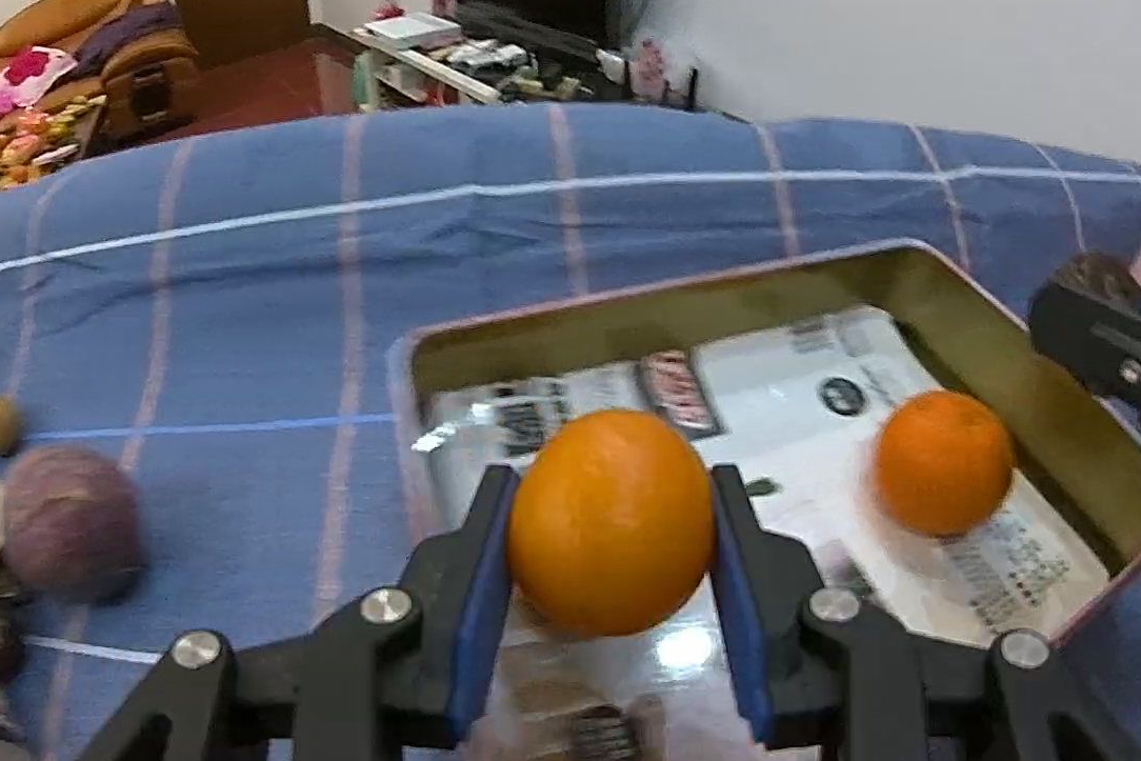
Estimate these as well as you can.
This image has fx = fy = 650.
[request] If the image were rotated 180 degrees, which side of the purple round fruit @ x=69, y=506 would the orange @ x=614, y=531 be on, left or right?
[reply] left
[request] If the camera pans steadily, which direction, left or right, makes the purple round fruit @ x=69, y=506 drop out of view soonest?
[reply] right
